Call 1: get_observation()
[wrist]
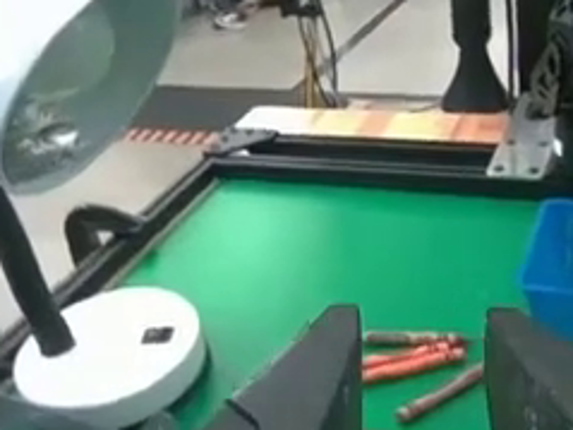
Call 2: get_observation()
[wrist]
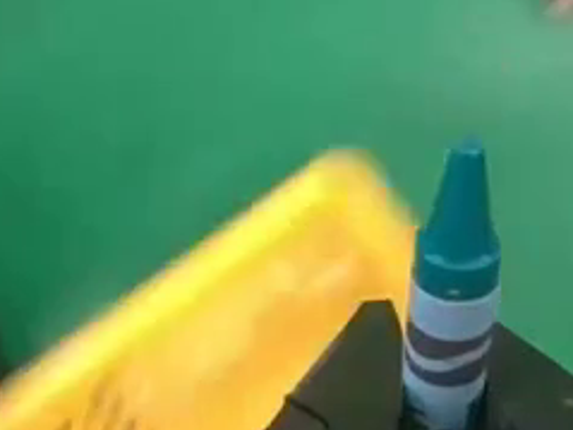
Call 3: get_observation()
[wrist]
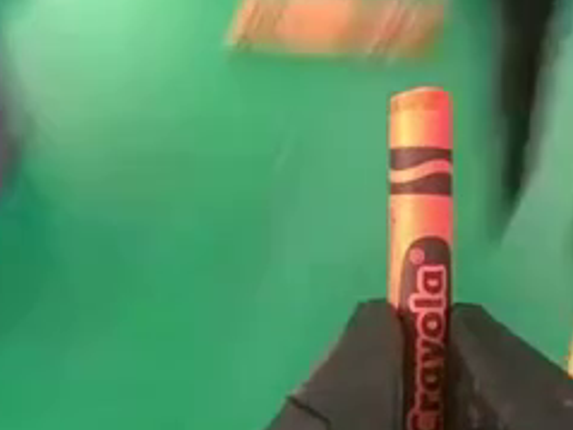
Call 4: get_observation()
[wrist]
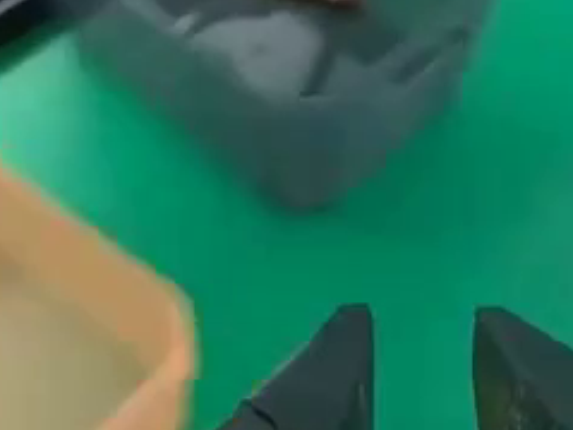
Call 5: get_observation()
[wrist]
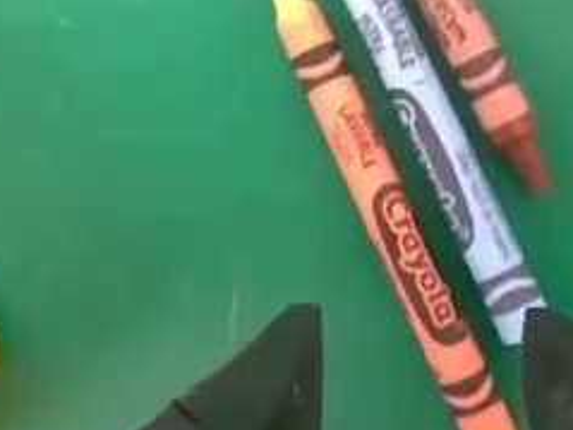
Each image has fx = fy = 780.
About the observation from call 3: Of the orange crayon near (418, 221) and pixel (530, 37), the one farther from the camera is pixel (530, 37).
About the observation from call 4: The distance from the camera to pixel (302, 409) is 74mm.
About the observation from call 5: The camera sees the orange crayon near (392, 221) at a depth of 129mm.
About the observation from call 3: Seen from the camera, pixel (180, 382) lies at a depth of 265mm.
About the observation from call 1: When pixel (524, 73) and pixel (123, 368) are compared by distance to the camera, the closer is pixel (123, 368).
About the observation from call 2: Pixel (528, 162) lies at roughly 225mm from the camera.
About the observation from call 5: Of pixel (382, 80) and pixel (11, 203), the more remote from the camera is pixel (11, 203).
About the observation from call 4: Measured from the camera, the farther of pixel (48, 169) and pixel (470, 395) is pixel (48, 169).
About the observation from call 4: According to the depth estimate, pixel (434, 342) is 302mm from the camera.
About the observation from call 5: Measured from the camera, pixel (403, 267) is 129mm away.
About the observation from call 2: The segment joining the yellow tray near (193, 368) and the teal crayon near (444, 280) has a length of 181mm.
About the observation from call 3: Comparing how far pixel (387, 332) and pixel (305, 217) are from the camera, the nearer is pixel (387, 332).
